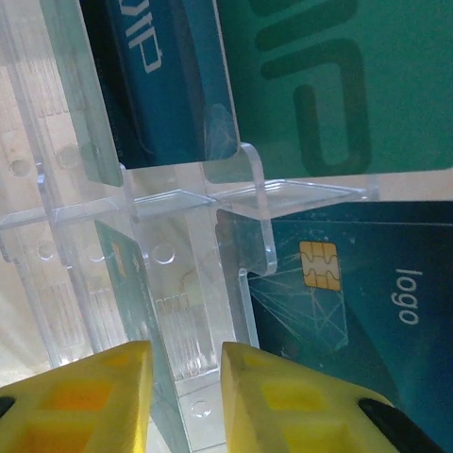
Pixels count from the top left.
The lateral and vertical move bringing the gripper in line with the credit cards at (374, 311) is 4 cm to the right and 2 cm up.
